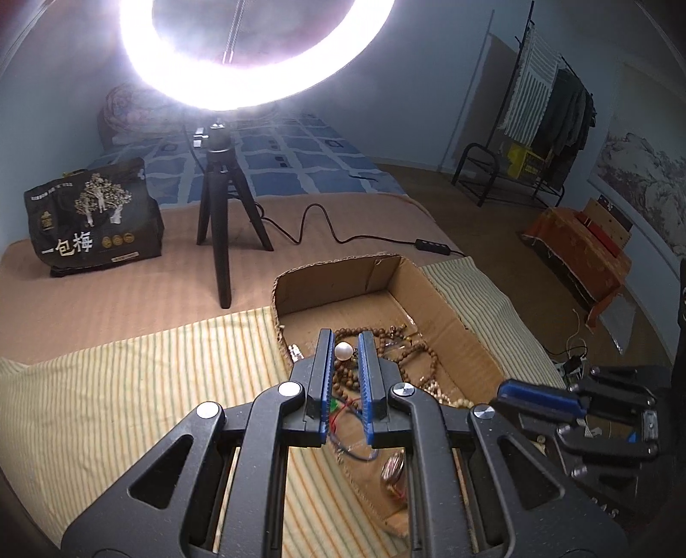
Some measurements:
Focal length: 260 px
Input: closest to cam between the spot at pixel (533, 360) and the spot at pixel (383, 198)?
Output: The spot at pixel (533, 360).
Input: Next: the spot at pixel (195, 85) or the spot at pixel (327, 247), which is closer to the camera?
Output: The spot at pixel (195, 85).
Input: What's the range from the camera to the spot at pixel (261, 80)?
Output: Approx. 17.9 centimetres.
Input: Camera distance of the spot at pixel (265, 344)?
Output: Approx. 26.1 centimetres.
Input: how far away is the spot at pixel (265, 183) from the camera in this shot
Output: Approx. 55.0 centimetres.
